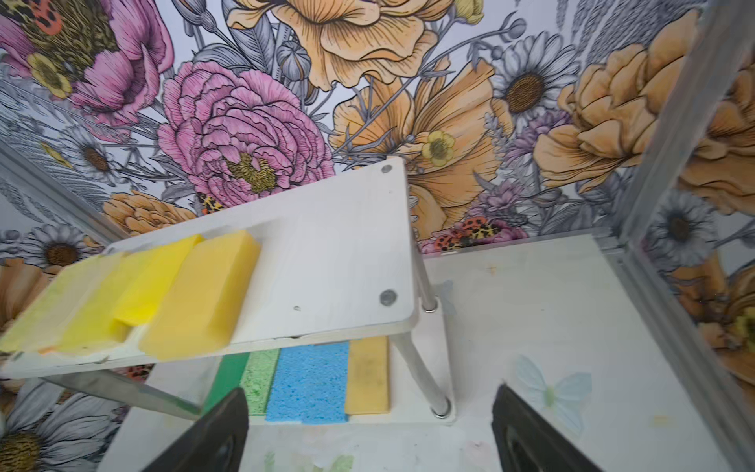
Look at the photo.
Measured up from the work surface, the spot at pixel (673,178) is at 12.2 centimetres.
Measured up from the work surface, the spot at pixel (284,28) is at 47.4 centimetres.
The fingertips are 41.2 centimetres off the work surface.
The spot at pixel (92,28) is 56.4 centimetres above the work surface.
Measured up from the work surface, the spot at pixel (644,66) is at 28.3 centimetres.
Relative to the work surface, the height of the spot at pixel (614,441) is 0.0 centimetres.
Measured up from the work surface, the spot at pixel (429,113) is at 30.7 centimetres.
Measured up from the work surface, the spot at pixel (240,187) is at 27.4 centimetres.
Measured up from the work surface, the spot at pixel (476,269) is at 0.0 centimetres.
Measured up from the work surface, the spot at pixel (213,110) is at 41.8 centimetres.
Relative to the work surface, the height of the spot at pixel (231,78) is 44.8 centimetres.
